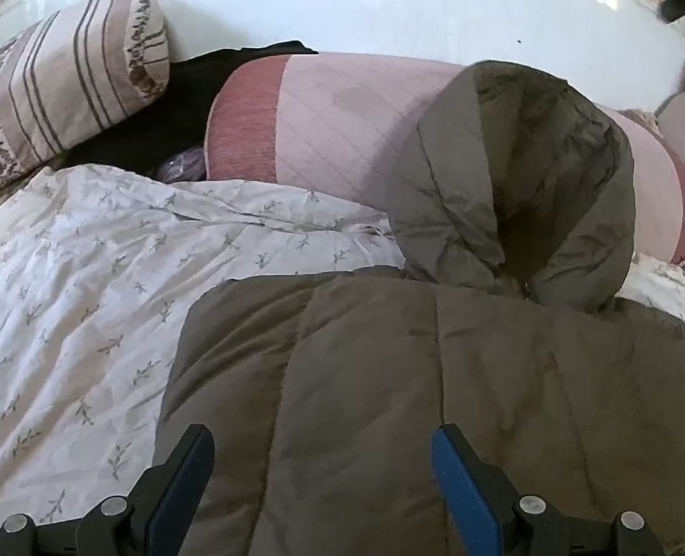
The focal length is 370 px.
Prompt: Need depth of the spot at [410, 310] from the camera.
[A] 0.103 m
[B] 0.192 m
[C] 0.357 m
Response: B

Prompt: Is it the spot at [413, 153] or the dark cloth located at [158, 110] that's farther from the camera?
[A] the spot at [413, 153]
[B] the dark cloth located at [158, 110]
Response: B

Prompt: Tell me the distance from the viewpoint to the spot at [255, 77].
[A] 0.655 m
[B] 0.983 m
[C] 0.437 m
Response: C

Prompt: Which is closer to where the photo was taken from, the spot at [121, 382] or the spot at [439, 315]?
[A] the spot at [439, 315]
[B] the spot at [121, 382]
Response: A

